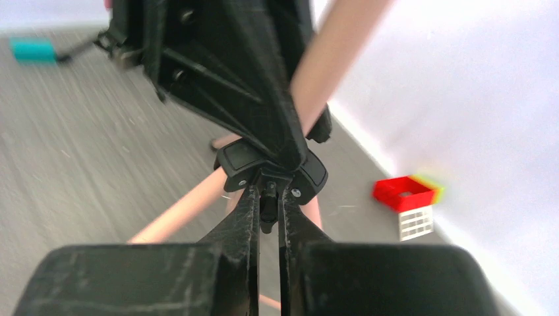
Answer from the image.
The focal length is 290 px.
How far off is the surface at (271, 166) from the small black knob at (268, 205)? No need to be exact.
3 cm.

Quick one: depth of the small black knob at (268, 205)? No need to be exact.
12 cm.

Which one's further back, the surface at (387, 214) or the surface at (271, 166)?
The surface at (387, 214).

